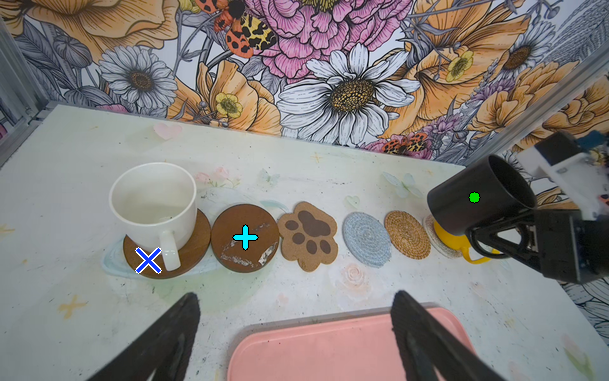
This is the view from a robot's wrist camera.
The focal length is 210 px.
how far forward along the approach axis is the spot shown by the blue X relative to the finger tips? about 0.15m
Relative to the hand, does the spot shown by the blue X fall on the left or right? left
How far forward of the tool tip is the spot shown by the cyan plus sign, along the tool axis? about 0.21m
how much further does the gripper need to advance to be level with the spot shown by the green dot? about 0.19m
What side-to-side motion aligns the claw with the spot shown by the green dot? right 0.24m
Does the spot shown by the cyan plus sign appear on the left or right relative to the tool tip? left
